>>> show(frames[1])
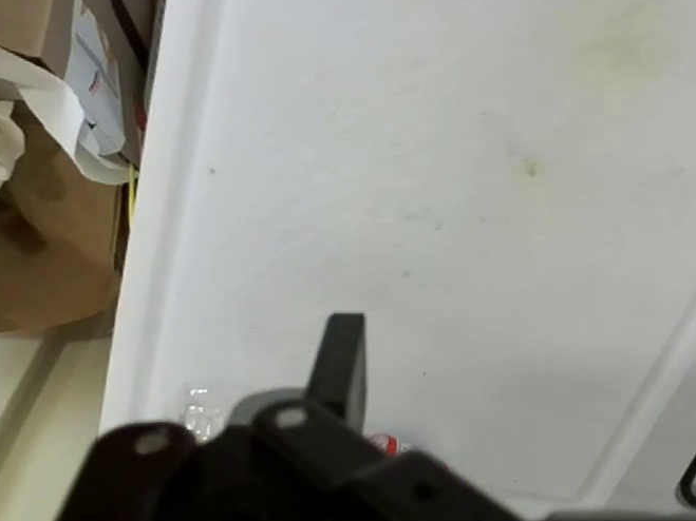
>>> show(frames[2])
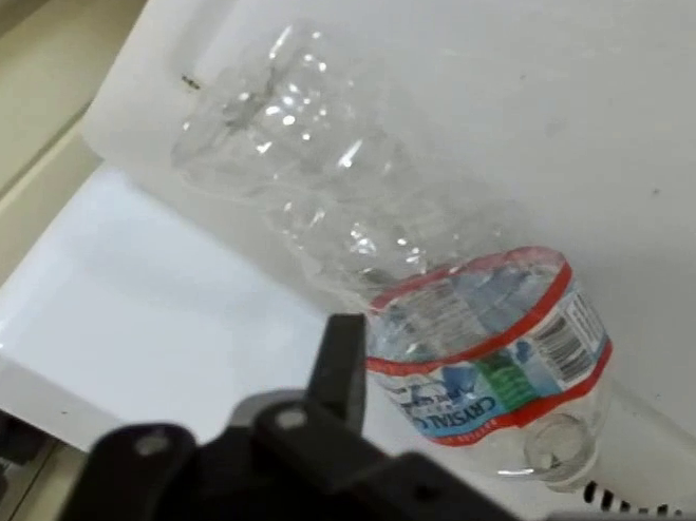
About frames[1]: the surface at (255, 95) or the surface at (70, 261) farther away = The surface at (70, 261)
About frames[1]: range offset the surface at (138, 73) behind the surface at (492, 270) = 0.21 metres
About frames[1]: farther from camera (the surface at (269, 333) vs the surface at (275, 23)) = The surface at (269, 333)
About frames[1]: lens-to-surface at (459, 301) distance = 0.37 metres
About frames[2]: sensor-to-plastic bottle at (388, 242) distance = 0.22 metres
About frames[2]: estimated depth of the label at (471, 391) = 0.24 metres
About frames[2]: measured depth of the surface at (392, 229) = 0.22 metres
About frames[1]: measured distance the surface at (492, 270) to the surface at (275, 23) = 0.15 metres
